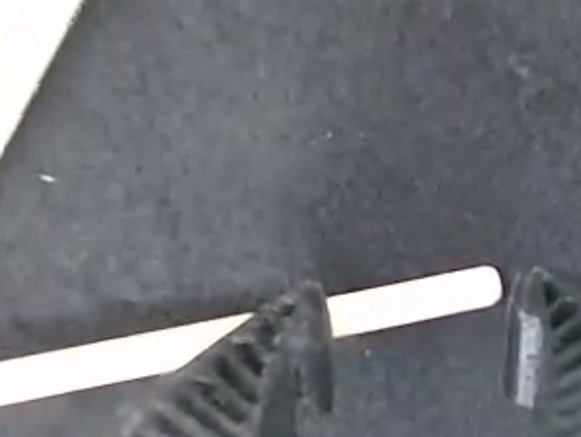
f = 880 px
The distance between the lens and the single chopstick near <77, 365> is 14.8 cm.
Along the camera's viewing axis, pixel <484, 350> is 14.9 cm out.
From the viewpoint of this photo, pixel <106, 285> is 14.9 cm away.
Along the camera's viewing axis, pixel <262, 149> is 14.1 cm out.
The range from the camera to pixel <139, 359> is 14.7 cm.
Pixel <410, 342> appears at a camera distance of 15.0 cm.
